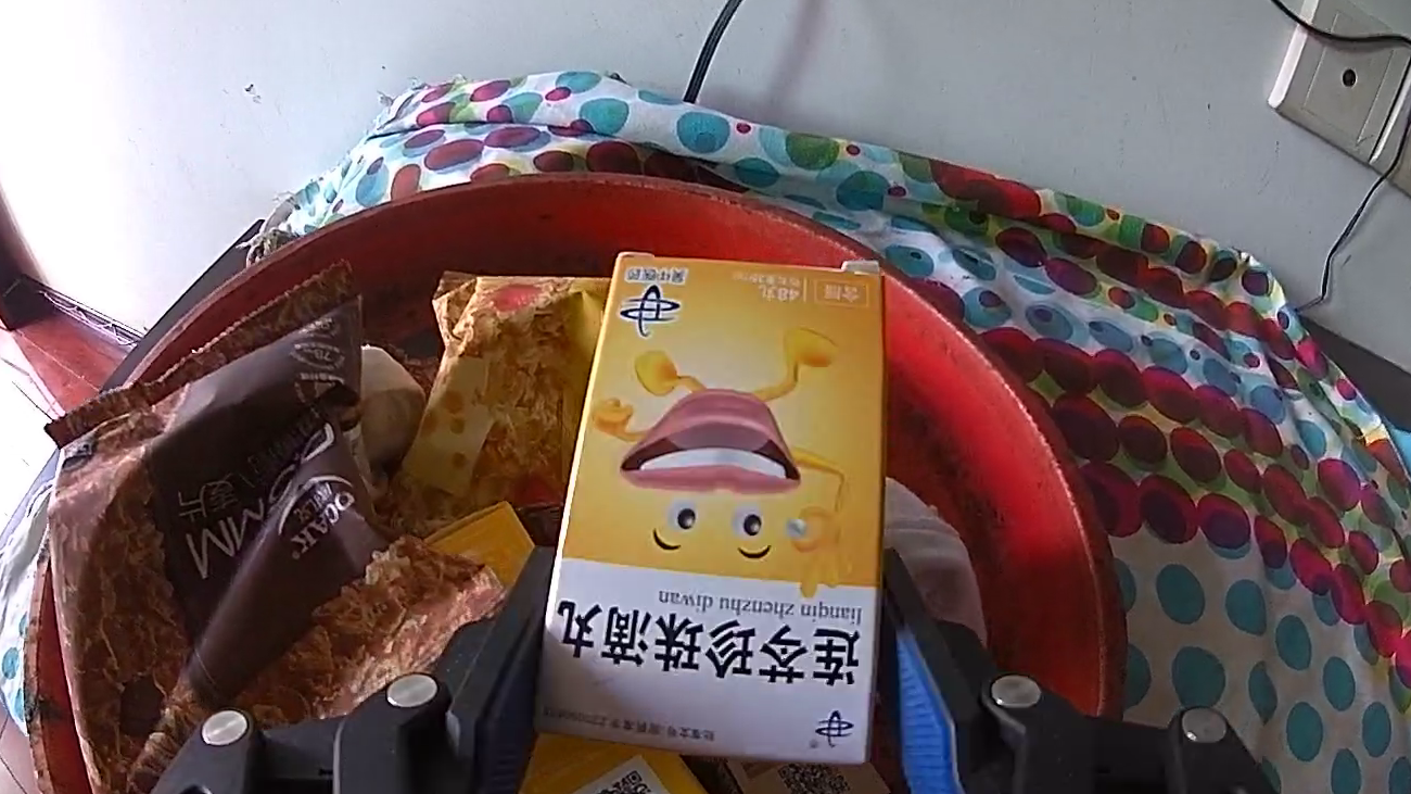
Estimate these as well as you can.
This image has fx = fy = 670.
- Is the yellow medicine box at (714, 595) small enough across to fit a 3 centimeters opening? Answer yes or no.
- No.
